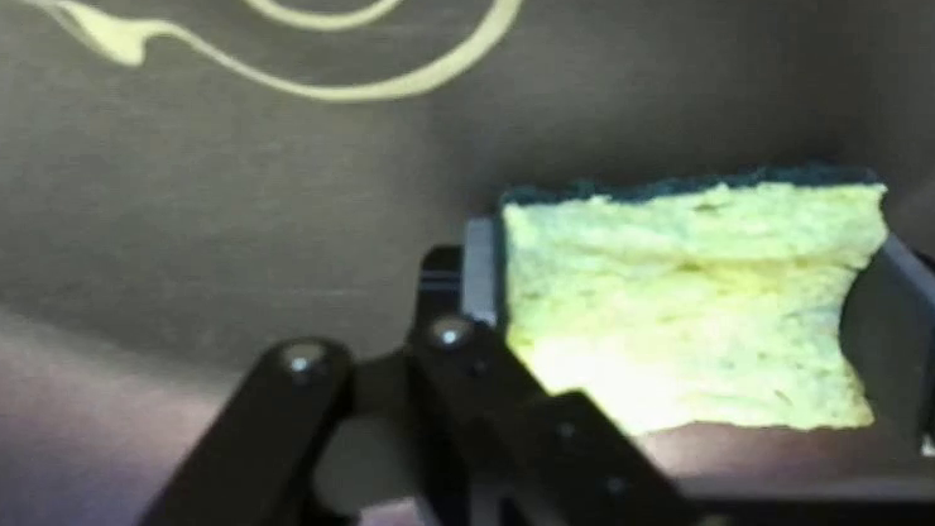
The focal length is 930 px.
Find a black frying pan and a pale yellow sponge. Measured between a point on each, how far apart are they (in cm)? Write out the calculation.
Black frying pan: pixel (758, 49), depth: about 14.4 cm
Pale yellow sponge: pixel (684, 278), depth: about 15.6 cm
Gap across the image: about 3.8 cm
Depth gap = 15.6 - 14.4 = 1.2 cm
Distance = sqrt(gap across the image^2 + depth gap^2) = sqrt(3.8^2 + 1.2^2) = 4.0 cm
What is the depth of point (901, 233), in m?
0.17
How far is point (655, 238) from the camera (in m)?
0.15
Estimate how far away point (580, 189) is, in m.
0.16
